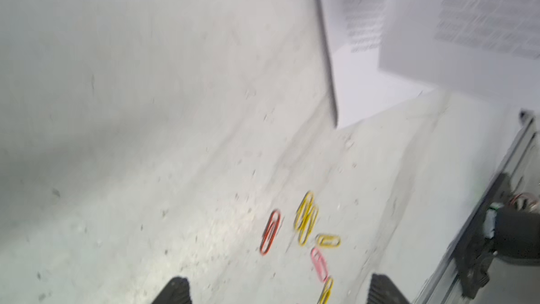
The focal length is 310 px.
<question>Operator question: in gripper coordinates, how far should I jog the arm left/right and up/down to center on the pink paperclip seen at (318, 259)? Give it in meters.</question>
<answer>Right by 0.035 meters / down by 0.104 meters.</answer>
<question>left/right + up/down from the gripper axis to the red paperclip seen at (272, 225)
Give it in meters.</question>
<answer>Right by 0.001 meters / down by 0.064 meters.</answer>
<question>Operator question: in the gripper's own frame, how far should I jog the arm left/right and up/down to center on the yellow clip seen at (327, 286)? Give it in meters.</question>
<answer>Right by 0.043 meters / down by 0.127 meters.</answer>
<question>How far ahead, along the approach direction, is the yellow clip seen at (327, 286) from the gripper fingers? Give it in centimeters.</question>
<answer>About 9.2 centimeters.</answer>
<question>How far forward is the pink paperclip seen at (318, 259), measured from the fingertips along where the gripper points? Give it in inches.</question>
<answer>About 3.8 inches.</answer>
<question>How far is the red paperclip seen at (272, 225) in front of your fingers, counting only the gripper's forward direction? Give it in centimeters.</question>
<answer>About 8.8 centimeters.</answer>
